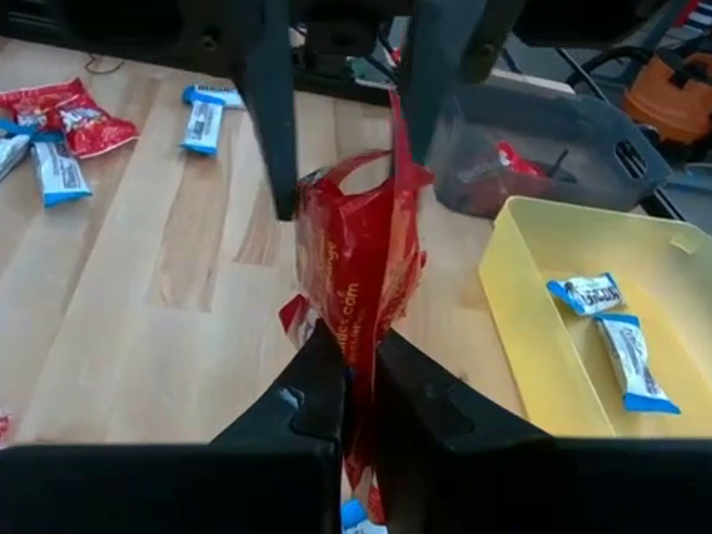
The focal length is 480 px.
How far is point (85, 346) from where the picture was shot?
0.270m

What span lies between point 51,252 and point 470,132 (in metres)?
0.341

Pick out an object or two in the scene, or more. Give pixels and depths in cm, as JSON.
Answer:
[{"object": "yellow bin", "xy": [540, 341], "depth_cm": 31.6}]

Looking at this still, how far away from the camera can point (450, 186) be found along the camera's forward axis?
0.453m

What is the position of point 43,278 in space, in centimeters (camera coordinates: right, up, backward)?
(-20.1, -0.7, -29.3)

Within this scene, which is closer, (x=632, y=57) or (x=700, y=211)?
(x=700, y=211)

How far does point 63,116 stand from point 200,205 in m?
0.133

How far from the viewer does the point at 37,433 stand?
23.1 centimetres

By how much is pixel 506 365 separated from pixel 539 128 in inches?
13.18

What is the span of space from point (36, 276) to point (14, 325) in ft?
0.128

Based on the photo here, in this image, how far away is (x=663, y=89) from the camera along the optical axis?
2.603 meters

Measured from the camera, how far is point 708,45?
101.71 inches

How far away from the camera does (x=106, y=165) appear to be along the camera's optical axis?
0.380m

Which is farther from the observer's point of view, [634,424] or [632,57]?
[632,57]

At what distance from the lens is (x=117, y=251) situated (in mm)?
323

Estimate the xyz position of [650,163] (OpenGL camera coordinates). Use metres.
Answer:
(0.271, 0.095, -0.466)

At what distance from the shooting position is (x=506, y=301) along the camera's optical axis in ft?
1.182

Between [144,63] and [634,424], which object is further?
[144,63]
